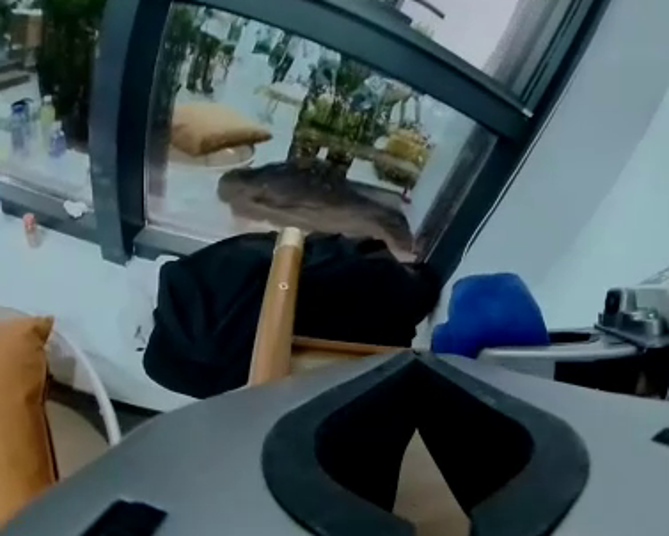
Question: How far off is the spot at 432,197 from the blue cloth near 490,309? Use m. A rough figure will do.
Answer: 0.78m.

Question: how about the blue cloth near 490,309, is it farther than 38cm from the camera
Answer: No.

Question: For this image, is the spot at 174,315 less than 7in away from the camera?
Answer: No.

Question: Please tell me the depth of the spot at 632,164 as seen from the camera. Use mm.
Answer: 264mm.

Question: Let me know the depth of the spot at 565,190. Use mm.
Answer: 406mm.

